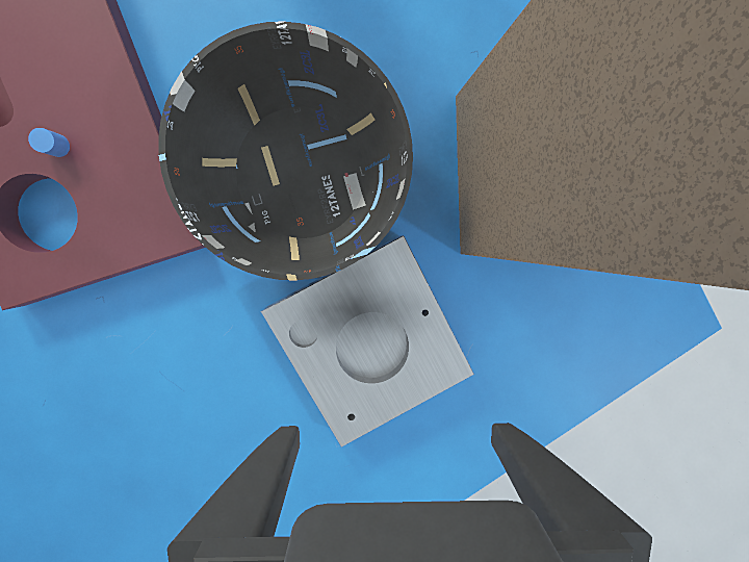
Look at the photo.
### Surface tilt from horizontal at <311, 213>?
0°.

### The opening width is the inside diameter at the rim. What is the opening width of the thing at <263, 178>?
4.7 inches.

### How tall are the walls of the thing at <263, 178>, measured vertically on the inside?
2.0 inches.

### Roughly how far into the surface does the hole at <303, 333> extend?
0.2 inches.

